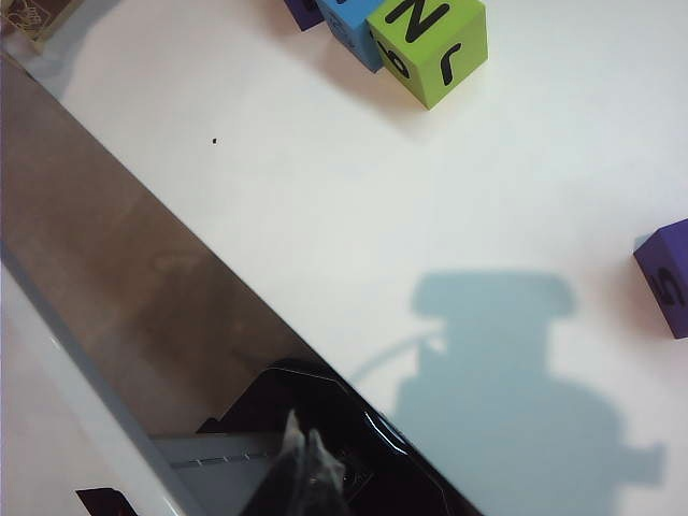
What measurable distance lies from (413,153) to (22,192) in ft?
5.064

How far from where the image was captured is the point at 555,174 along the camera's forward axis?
293mm

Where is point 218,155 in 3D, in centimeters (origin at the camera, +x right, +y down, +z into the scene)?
(-9.9, -7.6, 36.9)

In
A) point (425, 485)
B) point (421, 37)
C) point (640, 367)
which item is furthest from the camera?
point (425, 485)

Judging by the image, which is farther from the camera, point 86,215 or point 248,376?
point 86,215

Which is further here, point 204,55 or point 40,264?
point 40,264

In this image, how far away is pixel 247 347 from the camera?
113.9 cm

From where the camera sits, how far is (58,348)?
0.400 m

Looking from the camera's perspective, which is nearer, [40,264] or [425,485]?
[425,485]

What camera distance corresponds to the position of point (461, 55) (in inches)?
11.81

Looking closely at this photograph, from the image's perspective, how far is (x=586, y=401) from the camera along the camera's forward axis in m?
0.262

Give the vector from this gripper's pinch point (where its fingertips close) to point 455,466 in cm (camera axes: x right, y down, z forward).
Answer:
(6.7, 7.9, 17.7)

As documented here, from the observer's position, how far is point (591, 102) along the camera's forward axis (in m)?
0.296

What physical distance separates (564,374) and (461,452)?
0.233 ft

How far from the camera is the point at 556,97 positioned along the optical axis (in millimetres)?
303

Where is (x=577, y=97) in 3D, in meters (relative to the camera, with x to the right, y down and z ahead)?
(0.139, -0.097, 0.300)

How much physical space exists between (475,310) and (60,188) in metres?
1.477

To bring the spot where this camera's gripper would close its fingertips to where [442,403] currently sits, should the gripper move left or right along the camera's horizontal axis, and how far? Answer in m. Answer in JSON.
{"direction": "right", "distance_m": 0.062}

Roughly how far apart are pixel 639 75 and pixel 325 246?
0.217 metres

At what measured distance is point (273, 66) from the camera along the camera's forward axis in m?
0.373

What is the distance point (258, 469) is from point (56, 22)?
59.5 cm

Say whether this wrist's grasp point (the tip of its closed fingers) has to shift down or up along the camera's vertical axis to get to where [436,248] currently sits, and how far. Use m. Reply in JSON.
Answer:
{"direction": "up", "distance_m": 0.042}

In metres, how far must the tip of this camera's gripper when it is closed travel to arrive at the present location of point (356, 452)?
0.878

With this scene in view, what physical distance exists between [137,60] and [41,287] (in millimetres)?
1191

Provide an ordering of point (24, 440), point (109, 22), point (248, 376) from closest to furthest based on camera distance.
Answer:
1. point (24, 440)
2. point (109, 22)
3. point (248, 376)

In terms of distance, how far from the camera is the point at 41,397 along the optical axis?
1.264 feet

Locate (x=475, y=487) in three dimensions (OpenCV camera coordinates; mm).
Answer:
(68, 126, 268)
